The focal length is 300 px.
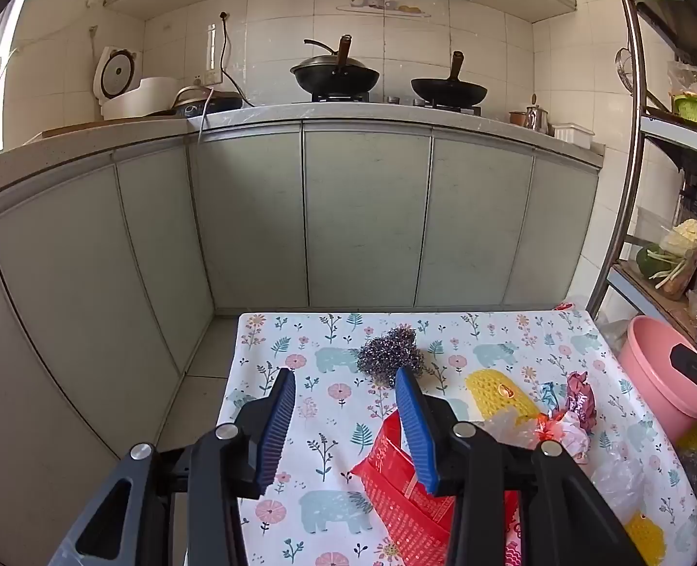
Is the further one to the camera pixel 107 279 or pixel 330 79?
pixel 330 79

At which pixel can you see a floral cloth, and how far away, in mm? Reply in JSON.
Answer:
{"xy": [301, 456], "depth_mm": 216}

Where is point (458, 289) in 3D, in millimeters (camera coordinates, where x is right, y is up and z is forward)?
(429, -23, 1116)

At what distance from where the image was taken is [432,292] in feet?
3.661

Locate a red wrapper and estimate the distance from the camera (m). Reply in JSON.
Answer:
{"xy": [397, 504], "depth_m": 0.146}

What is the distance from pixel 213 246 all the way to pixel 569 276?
1.484 meters

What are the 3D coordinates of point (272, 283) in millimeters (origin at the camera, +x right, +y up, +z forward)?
(-274, -2, 1060)

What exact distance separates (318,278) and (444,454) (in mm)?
1005

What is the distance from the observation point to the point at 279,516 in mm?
166

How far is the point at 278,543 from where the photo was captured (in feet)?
0.480

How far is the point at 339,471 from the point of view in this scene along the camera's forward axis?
20.6 cm

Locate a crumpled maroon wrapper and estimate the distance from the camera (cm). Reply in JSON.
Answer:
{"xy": [580, 400], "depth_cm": 18.7}

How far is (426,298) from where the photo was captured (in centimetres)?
113.0

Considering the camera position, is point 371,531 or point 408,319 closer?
point 371,531

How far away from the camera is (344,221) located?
3.151 ft

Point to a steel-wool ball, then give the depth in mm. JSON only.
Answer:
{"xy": [388, 353], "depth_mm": 278}

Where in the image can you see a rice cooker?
(122, 88)

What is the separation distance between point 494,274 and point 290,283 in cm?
78.2

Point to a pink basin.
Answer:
(660,373)

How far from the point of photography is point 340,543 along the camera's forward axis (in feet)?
0.494

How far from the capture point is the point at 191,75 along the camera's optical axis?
1081 millimetres

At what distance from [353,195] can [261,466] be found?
914 mm

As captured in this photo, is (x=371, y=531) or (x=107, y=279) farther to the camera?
(x=107, y=279)
